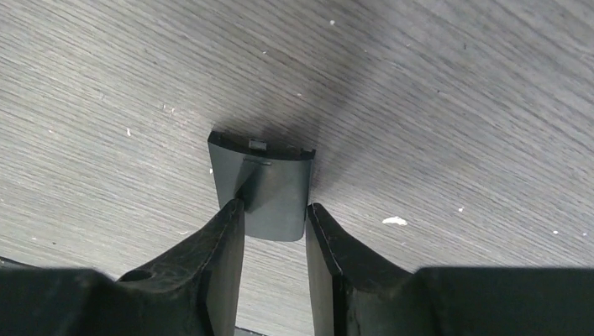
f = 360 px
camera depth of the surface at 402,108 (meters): 0.117
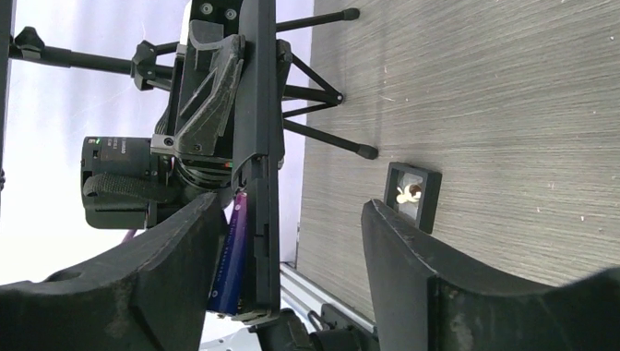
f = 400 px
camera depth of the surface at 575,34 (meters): 0.309
